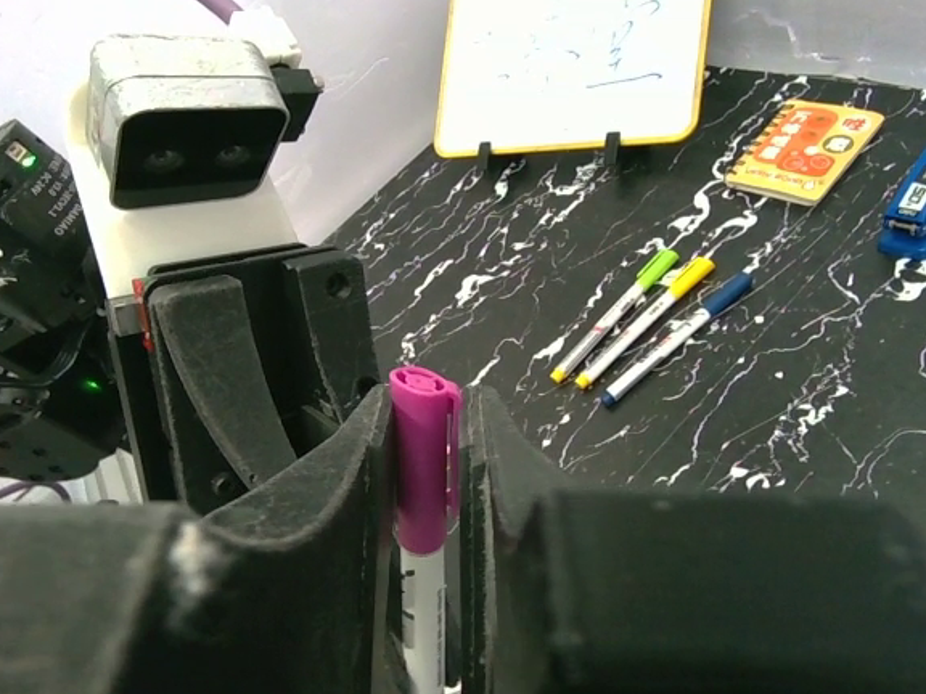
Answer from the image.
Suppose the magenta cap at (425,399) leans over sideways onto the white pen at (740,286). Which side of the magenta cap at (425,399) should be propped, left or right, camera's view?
Right

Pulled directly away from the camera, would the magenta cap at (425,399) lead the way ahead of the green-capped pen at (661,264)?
No

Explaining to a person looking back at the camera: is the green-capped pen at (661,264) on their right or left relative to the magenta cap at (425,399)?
Left

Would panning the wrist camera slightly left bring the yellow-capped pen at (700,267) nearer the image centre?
No

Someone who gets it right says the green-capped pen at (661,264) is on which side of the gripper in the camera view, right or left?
Right

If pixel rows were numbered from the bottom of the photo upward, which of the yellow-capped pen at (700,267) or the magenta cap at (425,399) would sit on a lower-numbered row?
The magenta cap

